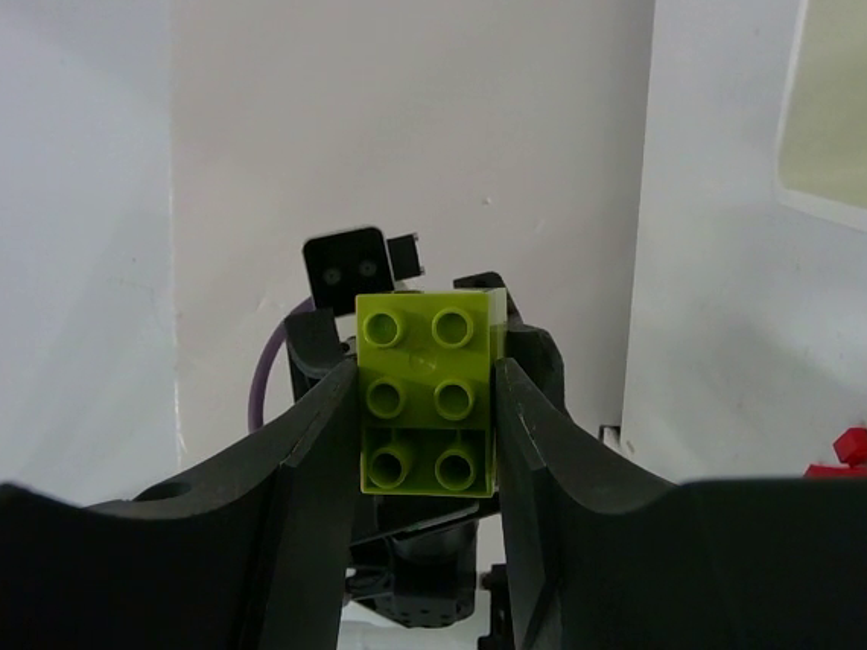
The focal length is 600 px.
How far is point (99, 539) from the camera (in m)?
0.042
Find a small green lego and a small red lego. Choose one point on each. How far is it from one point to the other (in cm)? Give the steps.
Small green lego: pixel (429, 347), depth ≈ 13.8 cm
Small red lego: pixel (855, 446), depth ≈ 25.7 cm
Offset across the image ≈ 18.8 cm
Depth offset = 25.7 - 13.8 = 11.9 cm
Total distance = sqrt(offset across the image^2 + depth offset^2) = sqrt(18.8^2 + 11.9^2) = 22.2 cm
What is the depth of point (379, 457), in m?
0.140
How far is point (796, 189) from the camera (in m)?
0.213
